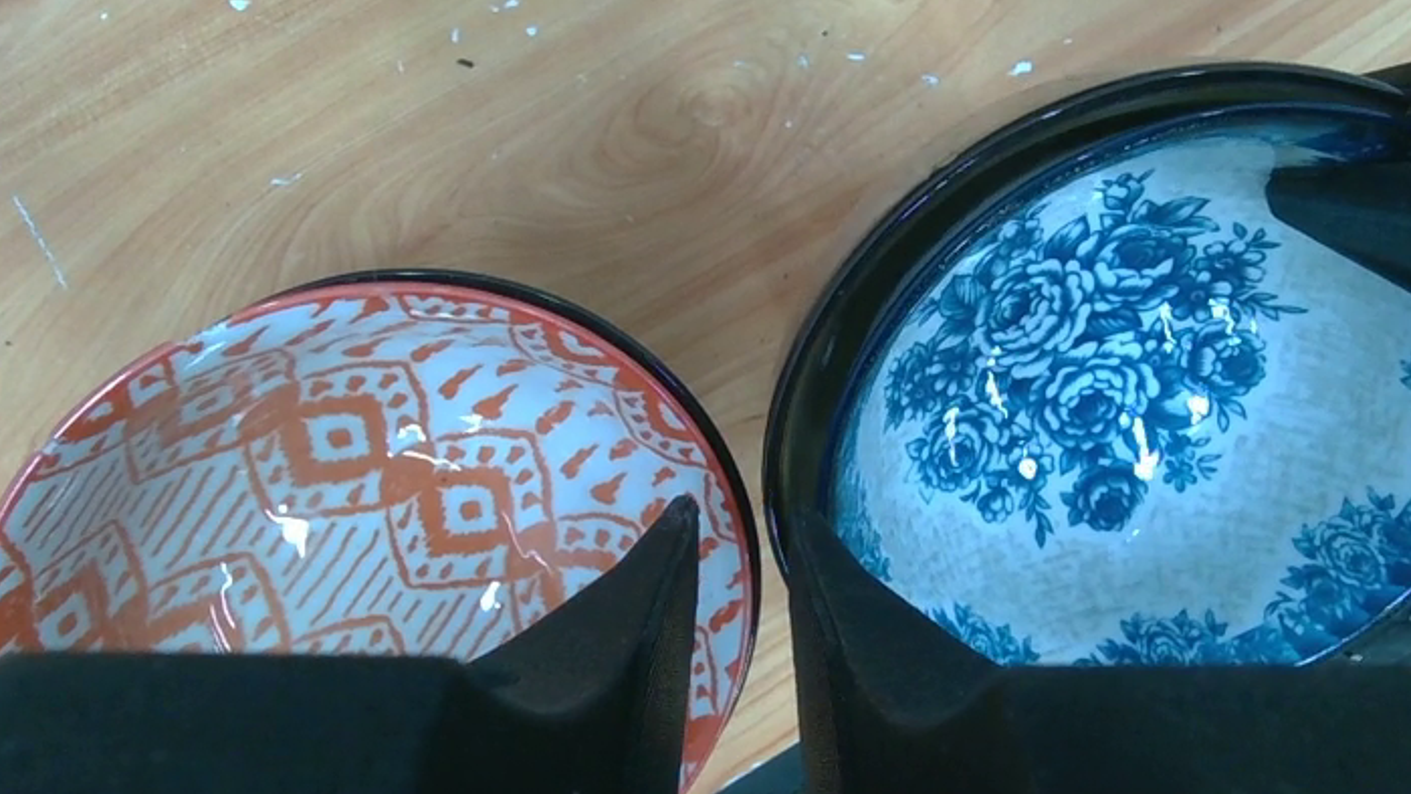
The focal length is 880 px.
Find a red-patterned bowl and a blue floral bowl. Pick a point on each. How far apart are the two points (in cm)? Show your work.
Red-patterned bowl: pixel (368, 469), depth ≈ 17.5 cm
Blue floral bowl: pixel (1177, 441), depth ≈ 18.6 cm
Gap across the image ≈ 16.9 cm
Depth gap = 18.6 - 17.5 = 1.1 cm
Distance = √(gap across the image² + depth gap²) = √(16.9² + 1.1²) = 16.9 cm
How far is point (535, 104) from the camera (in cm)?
21.3
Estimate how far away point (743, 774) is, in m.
0.252
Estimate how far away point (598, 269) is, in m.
0.222
